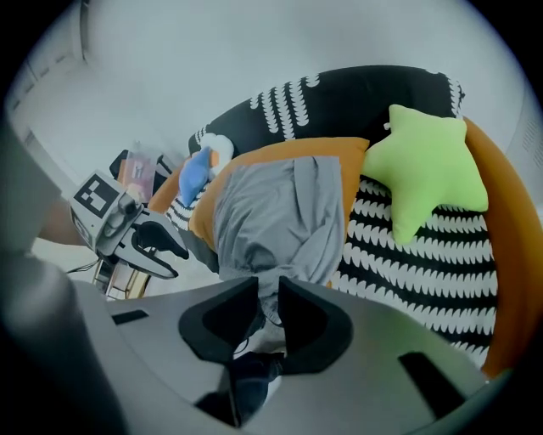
**Question:** camera to the point at [362, 294] distance pls
(Unit: mm) Roughly is fine. Just the number.
**Answer:** 173

**Question:** I'm trying to figure out if the point at [321, 193] or the point at [321, 303] is closer to the camera. Which?
**Answer:** point at [321, 303]

**Question:** what is distance of the point at [372, 200] to the camera
(Unit: mm) Roughly is fine. Just the number.
**Answer:** 261

**Question:** Say the depth of the point at [173, 167]. (Unit: mm) Roughly is fine. Just the number.
**Answer:** 1436

**Question:** Please report the distance between the lens and the point at [353, 233]. (Unit: mm) Roughly is fine. Just the number.
**Answer:** 243

**Question:** Could you estimate how far the point at [177, 137] is from the camera? (Unit: mm) Roughly is fine. Just the number.
**Answer:** 1014

